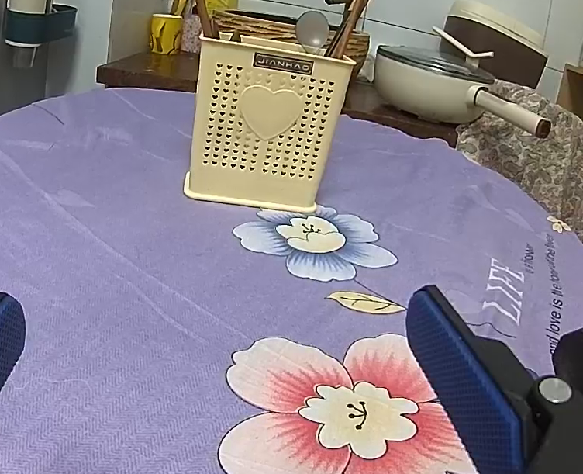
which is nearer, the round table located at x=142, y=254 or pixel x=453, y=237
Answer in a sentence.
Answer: The nearer to the camera, of the round table located at x=142, y=254 and pixel x=453, y=237, is the round table located at x=142, y=254.
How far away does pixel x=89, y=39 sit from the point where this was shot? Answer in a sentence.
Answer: The distance from the camera to pixel x=89, y=39 comes out to 951 millimetres.
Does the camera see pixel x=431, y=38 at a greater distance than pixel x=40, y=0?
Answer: yes
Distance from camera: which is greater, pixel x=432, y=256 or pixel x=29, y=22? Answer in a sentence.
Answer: Of pixel x=432, y=256 and pixel x=29, y=22, the camera is farther from pixel x=29, y=22.
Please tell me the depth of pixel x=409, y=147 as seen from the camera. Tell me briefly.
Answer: Along the camera's viewing axis, pixel x=409, y=147 is 709 millimetres out.
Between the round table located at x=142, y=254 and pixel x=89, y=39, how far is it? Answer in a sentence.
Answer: Pixel x=89, y=39 and the round table located at x=142, y=254 are 835 millimetres apart.
